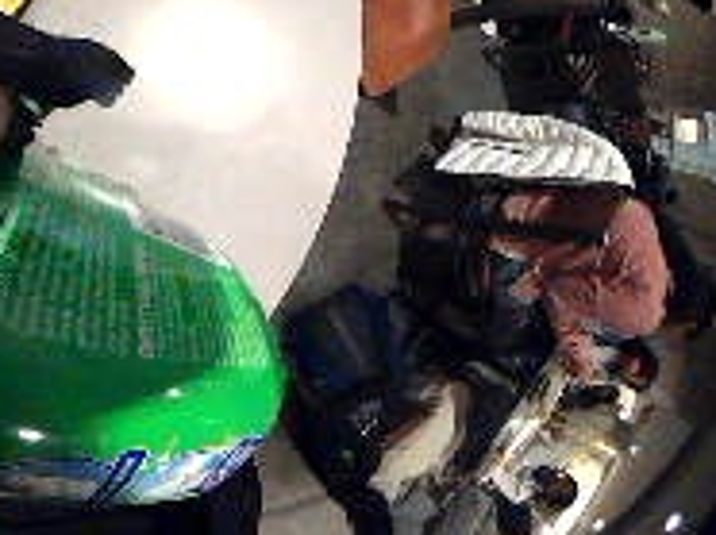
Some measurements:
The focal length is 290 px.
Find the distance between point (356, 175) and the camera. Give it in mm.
Point (356, 175) sits about 981 mm away.
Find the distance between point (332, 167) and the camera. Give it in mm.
Point (332, 167) sits about 196 mm away.
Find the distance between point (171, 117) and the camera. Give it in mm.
Point (171, 117) sits about 125 mm away.
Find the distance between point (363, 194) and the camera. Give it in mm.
Point (363, 194) sits about 1034 mm away.
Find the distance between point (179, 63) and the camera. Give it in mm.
Point (179, 63) sits about 115 mm away.
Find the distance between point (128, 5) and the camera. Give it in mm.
Point (128, 5) sits about 84 mm away.
